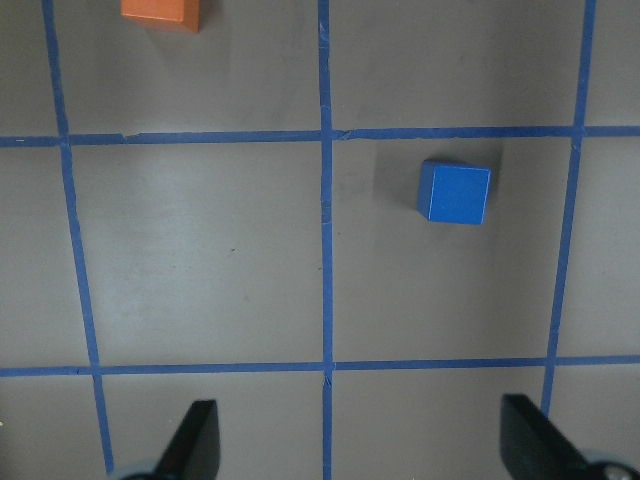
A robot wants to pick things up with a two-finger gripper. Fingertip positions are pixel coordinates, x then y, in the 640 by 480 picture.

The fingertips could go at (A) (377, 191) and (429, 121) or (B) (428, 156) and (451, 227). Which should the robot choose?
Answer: B

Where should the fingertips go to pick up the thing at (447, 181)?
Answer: [[405, 180], [492, 199]]

